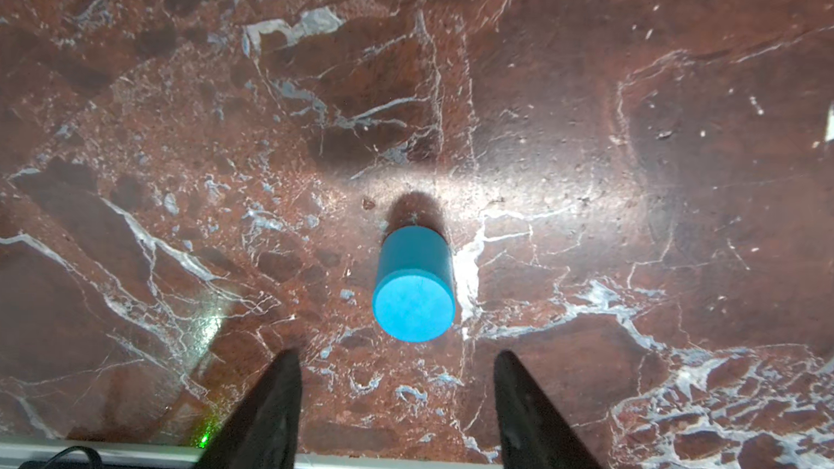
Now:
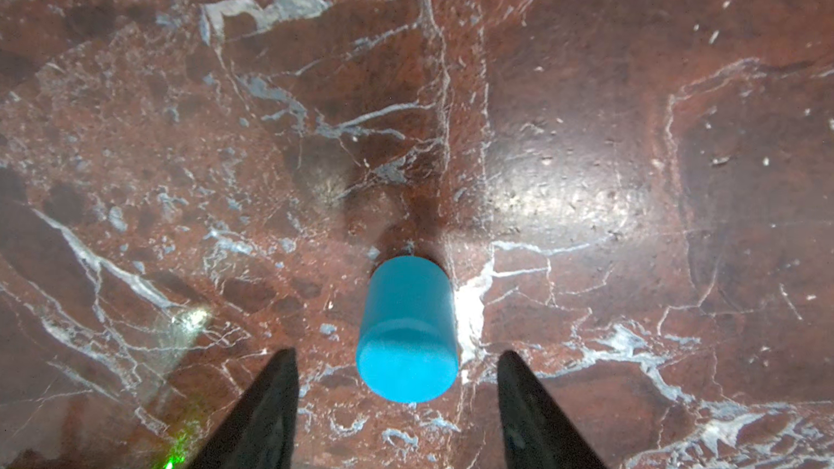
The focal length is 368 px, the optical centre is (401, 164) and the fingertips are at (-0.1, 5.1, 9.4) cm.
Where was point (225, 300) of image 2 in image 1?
[260, 271]
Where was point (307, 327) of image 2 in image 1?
[328, 293]
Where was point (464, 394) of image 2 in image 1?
[465, 350]
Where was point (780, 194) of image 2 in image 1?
[717, 160]
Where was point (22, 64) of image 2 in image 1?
[99, 78]
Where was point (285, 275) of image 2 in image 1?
[310, 247]
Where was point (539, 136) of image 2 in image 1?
[515, 120]
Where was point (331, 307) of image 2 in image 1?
[349, 274]
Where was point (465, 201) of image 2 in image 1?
[458, 177]
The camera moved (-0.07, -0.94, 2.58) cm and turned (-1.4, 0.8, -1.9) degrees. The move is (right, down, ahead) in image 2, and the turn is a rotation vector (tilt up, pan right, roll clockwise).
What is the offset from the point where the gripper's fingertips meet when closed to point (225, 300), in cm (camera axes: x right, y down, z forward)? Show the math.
Same point in image 1: (260, 271)
Lens distortion: small
With the camera's turn undone = (260, 271) rotated by (1.4, -0.8, 1.9) degrees = (252, 257)
Shift in y = 257 − 300 = -43 px
Pixels from centre = 257 − 164 = 93 px
Depth = (focal length × move down − pixels from centre × move ahead) ÷ shift = (368 × (-0.94) − 93 × 2.58) ÷ (-43) = (-345.92 − 239.94) ÷ (-43) = -585.86 ÷ (-43) = 13.6 cm
Right of the camera ≈ -6.5 cm
Down from the camera ≈ 4.7 cm
Offset = (right, down, depth) − fingertips = (-6.5, 4.7, 13.6) − (-0.1, 5.1, 9.4) = (-6.4, -0.4, 4.2) cm
Between the fingers? no
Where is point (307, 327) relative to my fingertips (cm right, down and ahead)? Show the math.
Same point in image 1: (328, 293)
Lens distortion: small
With the camera's turn undone = (328, 293) rotated by (1.4, -0.8, 1.9) degrees = (319, 281)
Shift in y = 281 − 327 = -46 px
Pixels from centre = 281 − 164 = 117 px
Depth = (focal length × move down − pixels from centre × move ahead) ÷ shift = (368 × (-0.94) − 117 × 2.58) ÷ (-46) = (-345.92 − 301.86) ÷ (-46) = -647.78 ÷ (-46) = 14.1 cm
Right of the camera ≈ -3.6 cm
Down from the camera ≈ 5.8 cm
Offset = (right, down, depth) − fingertips = (-3.6, 5.8, 14.1) − (-0.1, 5.1, 9.4) = (-3.5, 0.7, 4.7) cm
Between the fingers? no
